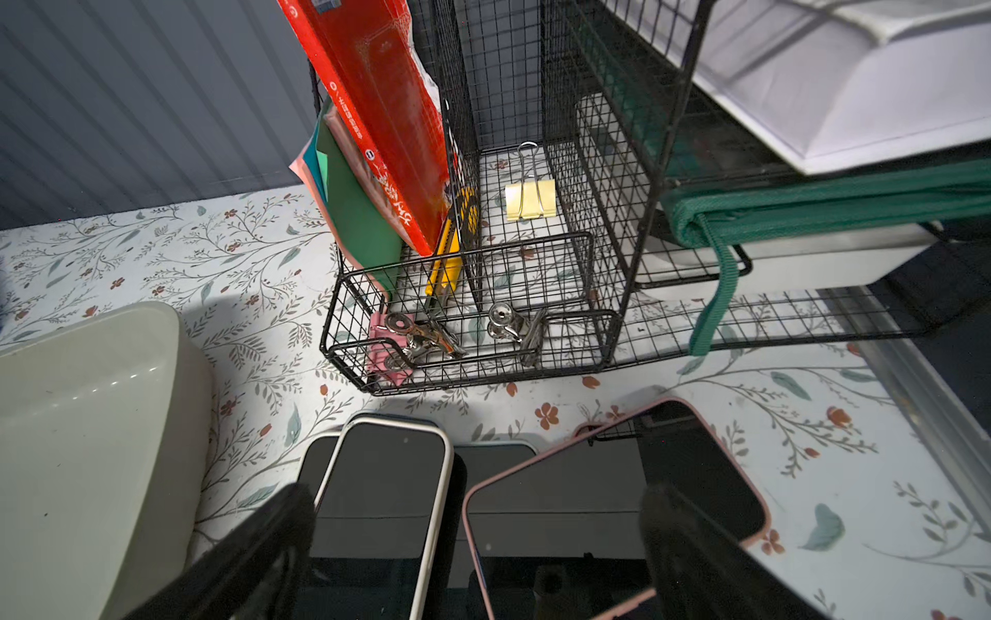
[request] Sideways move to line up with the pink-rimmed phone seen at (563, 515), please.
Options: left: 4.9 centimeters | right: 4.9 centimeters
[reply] right: 4.9 centimeters
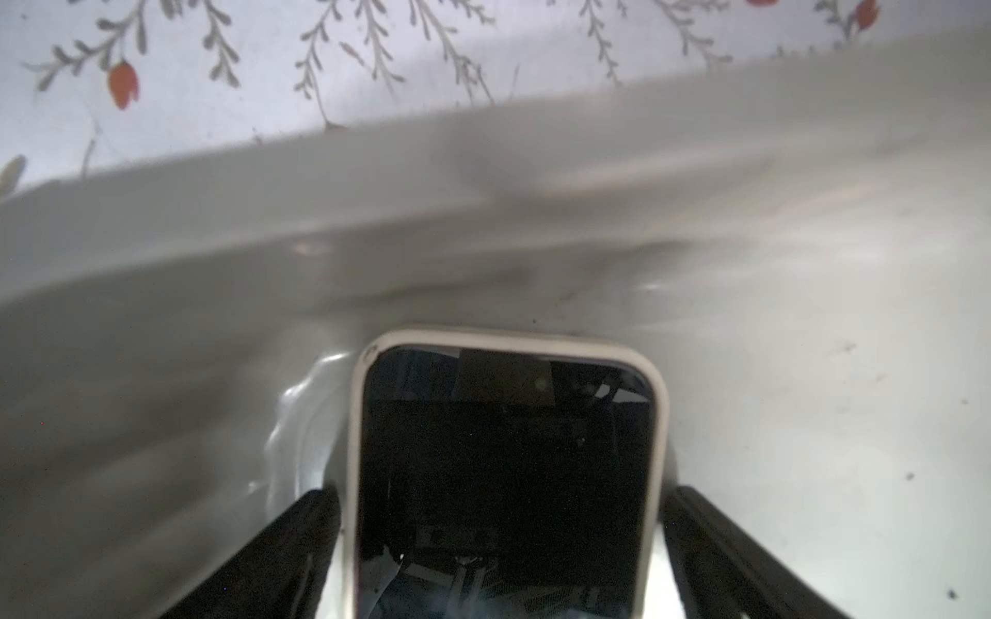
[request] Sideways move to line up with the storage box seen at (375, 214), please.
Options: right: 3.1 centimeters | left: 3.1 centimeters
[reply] left: 3.1 centimeters
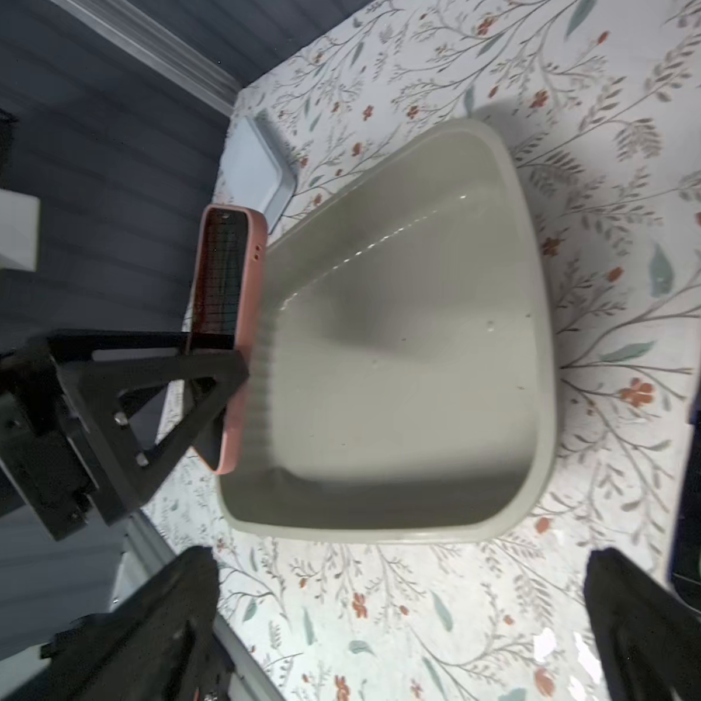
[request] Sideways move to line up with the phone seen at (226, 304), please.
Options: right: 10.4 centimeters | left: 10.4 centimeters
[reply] left: 10.4 centimeters
